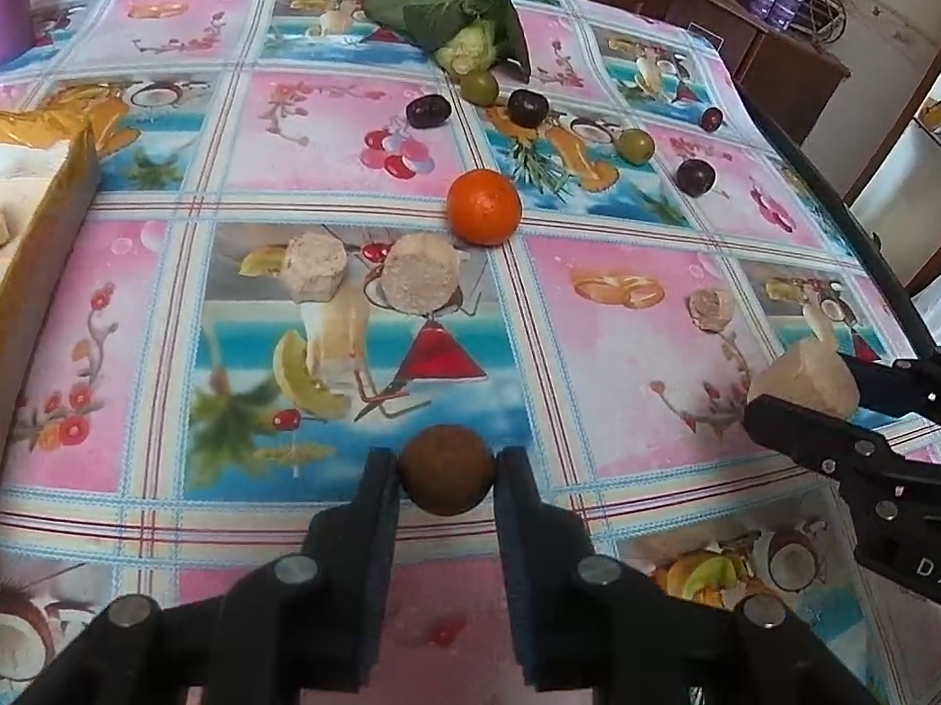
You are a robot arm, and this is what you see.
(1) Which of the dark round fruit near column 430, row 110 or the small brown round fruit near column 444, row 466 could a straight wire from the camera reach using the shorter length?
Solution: the small brown round fruit
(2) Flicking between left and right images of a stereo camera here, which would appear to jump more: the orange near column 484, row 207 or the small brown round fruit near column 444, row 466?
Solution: the small brown round fruit
